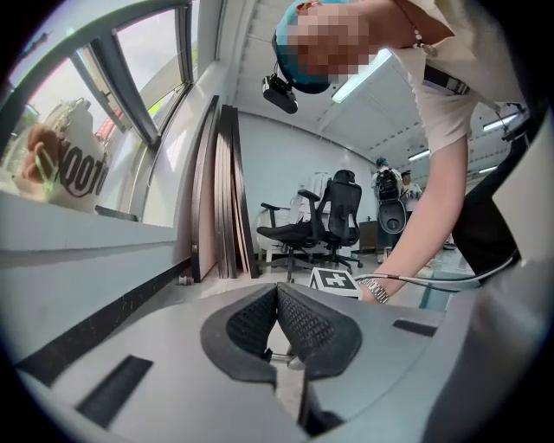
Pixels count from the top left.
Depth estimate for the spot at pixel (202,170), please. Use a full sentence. In this image, the depth of the spot at pixel (202,170) is roughly 0.94 meters.
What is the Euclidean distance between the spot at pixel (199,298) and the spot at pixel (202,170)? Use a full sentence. Between the spot at pixel (199,298) and the spot at pixel (202,170), the distance is 0.92 meters.
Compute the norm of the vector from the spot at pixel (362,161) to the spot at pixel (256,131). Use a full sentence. The segment joining the spot at pixel (362,161) and the spot at pixel (256,131) has a length of 3.24 meters.
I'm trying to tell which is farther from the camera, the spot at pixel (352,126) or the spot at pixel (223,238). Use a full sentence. From the camera's viewpoint, the farther of the spot at pixel (352,126) and the spot at pixel (223,238) is the spot at pixel (352,126).
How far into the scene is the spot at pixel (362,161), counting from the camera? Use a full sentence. The estimated depth of the spot at pixel (362,161) from the camera is 3.44 meters.
